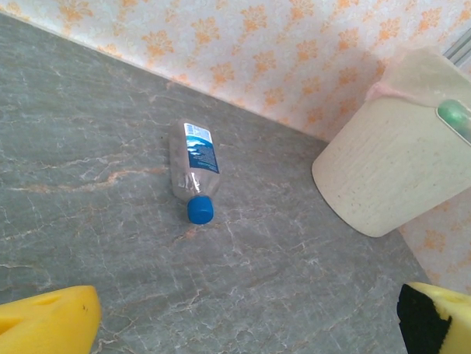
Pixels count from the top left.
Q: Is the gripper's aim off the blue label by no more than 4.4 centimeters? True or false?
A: false
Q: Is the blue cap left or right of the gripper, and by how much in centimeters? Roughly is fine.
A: left 5 centimeters
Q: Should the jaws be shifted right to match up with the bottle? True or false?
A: false
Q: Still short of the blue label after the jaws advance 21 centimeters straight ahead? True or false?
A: true
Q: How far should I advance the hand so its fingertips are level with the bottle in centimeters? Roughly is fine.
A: 27 centimeters
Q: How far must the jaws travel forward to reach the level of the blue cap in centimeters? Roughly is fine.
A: 24 centimeters
